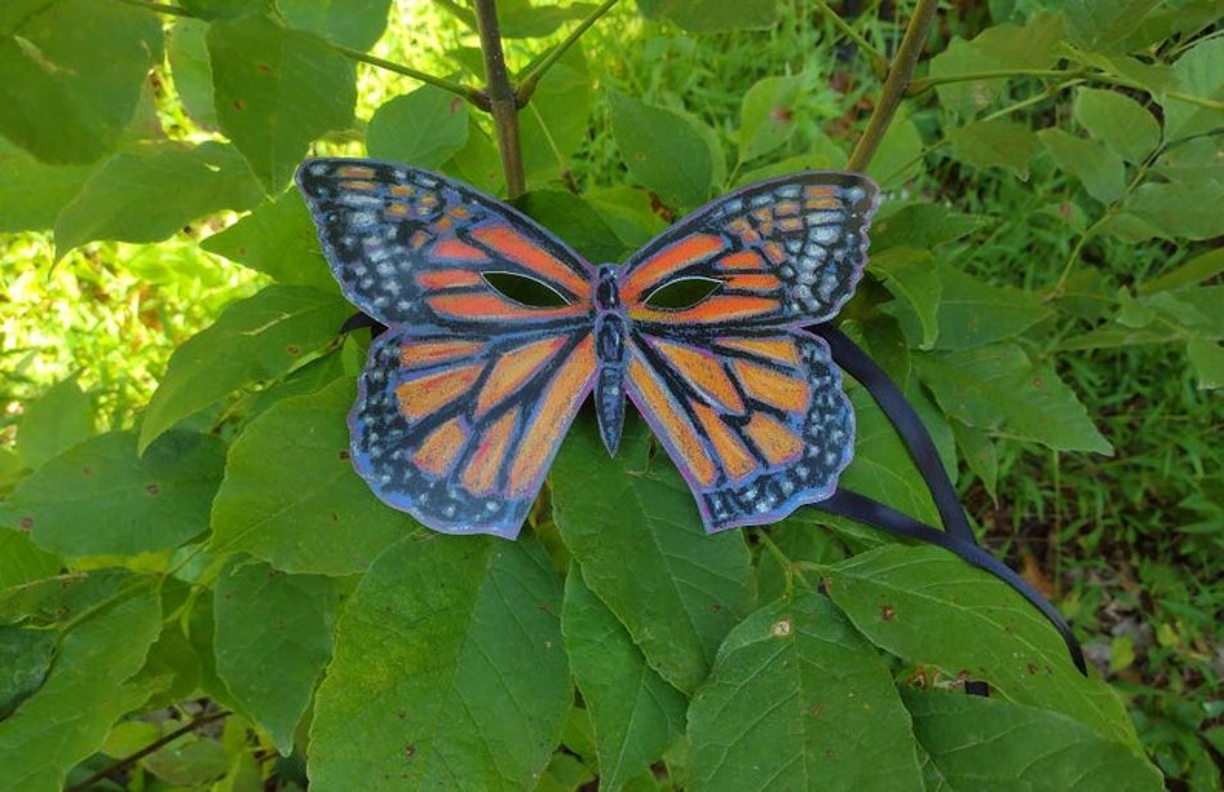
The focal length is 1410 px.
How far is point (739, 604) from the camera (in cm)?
54.4
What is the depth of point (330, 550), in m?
0.55
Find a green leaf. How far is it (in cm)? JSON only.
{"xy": [971, 630], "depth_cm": 53.2}
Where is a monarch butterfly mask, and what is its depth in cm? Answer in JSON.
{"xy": [612, 344], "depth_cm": 55.5}
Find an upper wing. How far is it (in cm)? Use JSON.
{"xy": [433, 248], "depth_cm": 54.4}
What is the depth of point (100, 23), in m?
0.44
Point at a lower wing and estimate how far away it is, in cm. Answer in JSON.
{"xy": [467, 421], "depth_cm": 56.0}
